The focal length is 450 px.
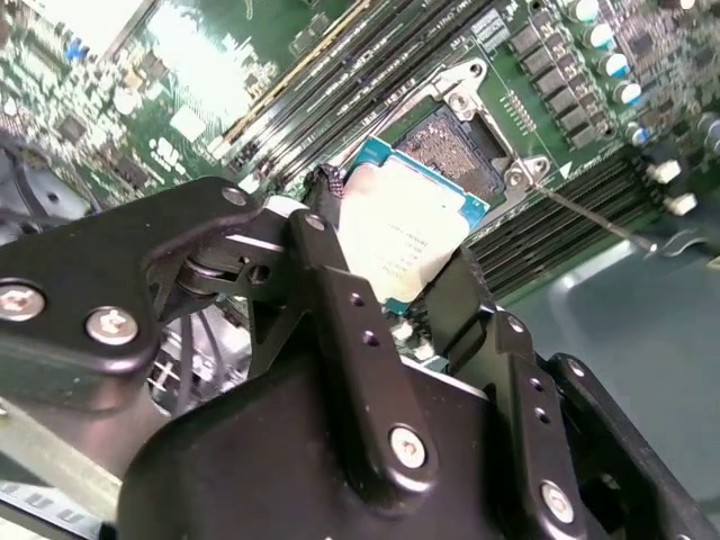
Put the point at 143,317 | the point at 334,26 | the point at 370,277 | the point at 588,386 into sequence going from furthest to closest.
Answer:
the point at 334,26, the point at 370,277, the point at 588,386, the point at 143,317

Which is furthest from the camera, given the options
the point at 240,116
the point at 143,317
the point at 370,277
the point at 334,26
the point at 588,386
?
the point at 240,116

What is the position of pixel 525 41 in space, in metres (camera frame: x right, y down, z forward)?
(0.068, -0.092, 0.181)

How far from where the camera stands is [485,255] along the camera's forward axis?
240 millimetres

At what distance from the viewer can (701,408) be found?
15.9 cm

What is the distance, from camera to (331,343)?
0.255 feet

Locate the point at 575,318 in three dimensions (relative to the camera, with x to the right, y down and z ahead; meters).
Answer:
(0.110, 0.027, 0.224)

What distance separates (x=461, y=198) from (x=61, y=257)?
0.115m

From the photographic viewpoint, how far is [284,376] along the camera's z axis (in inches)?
2.90

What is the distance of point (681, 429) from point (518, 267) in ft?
0.348

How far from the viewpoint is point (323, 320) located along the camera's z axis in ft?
0.271

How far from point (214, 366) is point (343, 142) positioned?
0.192m

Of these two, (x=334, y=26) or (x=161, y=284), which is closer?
(x=161, y=284)

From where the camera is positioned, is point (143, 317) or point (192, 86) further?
point (192, 86)

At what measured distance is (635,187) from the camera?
0.699 feet

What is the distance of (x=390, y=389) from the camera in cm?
7.2

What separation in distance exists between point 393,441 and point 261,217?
71 mm

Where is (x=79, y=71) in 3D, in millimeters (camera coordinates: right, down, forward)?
(-127, -89, 200)

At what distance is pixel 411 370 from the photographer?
3.56 inches

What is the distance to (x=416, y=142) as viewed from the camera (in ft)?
0.681

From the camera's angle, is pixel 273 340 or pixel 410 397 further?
pixel 273 340

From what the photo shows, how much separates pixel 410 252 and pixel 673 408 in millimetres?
116

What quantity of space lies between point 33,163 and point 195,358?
15.3 cm
